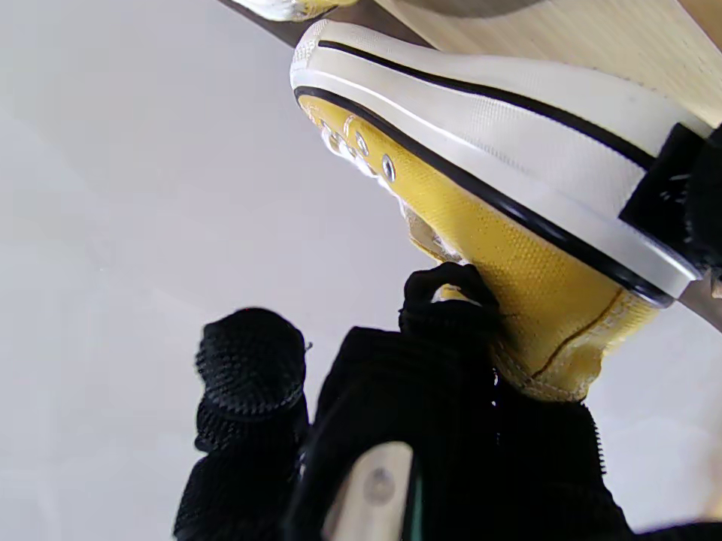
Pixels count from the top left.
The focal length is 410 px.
Point (61, 191) lies at roughly 28 cm from the camera.
Measured in 3D, the distance from point (51, 482) to point (55, 291) is 15 cm.
Looking through the camera, point (182, 414) is about 34 cm away.
